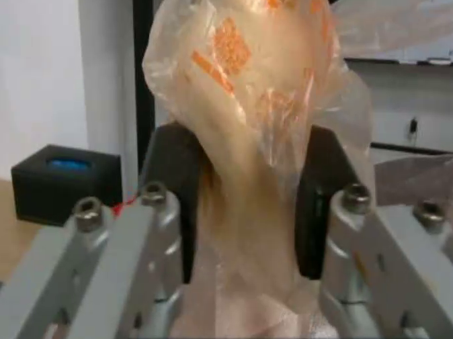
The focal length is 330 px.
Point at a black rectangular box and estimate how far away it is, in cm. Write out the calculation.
Position in the image: (58, 176)
Edge pixels: (12, 186), (121, 182)
Span in pixels = sqrt((121 - 12)^2 + (186 - 182)^2) = 109 px
True span: about 23.2 cm
Depth = focal length * true span / span in pixels = 330 * 23.2 / 109 = 70.2 cm
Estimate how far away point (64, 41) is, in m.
0.76
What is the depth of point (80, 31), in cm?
75.7
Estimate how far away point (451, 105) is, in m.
2.56
